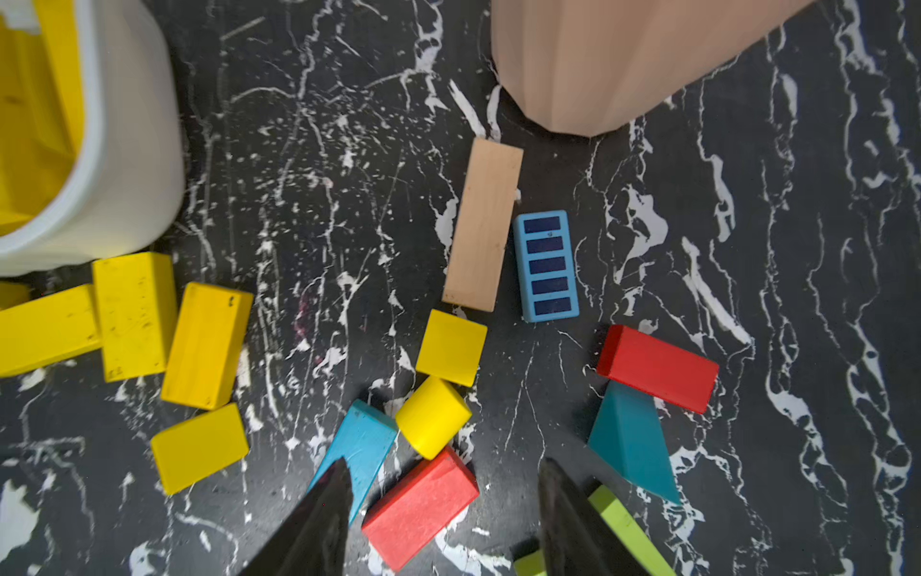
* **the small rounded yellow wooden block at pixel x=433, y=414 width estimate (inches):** 1.3
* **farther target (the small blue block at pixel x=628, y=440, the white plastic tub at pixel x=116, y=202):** small blue block
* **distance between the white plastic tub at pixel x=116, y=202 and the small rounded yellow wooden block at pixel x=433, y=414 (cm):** 16.8
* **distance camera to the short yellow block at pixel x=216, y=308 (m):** 0.173
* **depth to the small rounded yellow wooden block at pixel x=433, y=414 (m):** 0.164
